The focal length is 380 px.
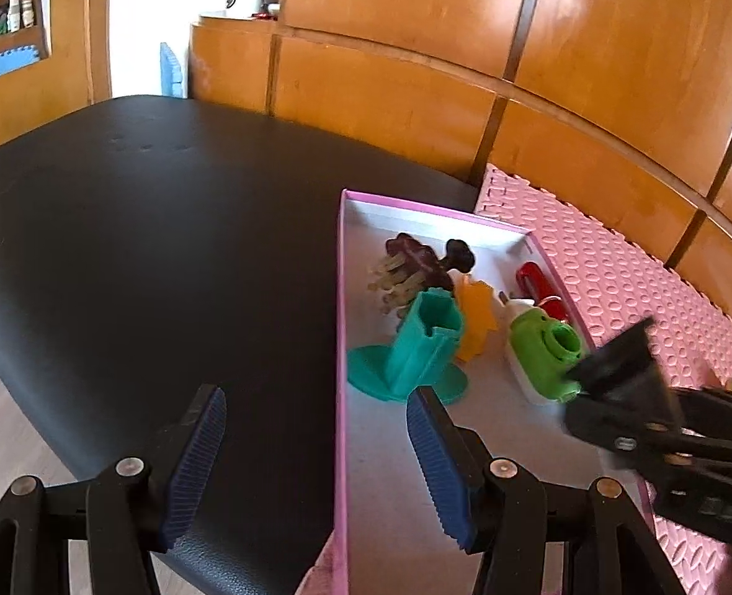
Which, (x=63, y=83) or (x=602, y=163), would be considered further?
(x=63, y=83)

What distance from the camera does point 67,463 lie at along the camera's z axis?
0.572ft

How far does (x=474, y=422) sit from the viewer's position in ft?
0.693

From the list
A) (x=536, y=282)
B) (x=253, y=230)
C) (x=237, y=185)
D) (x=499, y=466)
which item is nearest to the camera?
(x=499, y=466)

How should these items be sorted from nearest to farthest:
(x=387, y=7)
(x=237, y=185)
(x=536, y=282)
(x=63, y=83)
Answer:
(x=536, y=282) < (x=237, y=185) < (x=387, y=7) < (x=63, y=83)

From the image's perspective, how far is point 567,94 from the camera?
43.5 cm

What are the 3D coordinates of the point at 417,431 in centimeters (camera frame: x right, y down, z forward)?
(1.6, 4.0, 11.0)

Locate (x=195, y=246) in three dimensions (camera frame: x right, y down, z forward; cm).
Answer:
(-15.2, -4.6, 31.7)

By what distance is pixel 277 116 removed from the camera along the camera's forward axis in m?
0.632

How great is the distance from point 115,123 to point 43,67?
119.4cm

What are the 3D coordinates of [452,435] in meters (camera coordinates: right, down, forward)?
(0.023, 0.035, 0.093)

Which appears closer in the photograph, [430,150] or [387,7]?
[387,7]

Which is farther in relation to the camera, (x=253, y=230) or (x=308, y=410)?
(x=253, y=230)

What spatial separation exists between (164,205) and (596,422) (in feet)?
1.344

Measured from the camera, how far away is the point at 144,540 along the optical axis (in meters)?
0.053

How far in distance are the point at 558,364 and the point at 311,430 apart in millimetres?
153

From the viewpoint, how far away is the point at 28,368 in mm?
196

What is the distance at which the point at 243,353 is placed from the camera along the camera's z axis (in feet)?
0.799

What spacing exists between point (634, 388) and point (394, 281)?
0.478 ft

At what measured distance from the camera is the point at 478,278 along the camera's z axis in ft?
1.022

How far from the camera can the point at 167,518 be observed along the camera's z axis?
59 mm

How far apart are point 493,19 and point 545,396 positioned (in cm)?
49.3

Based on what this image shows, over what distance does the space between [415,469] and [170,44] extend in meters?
1.288
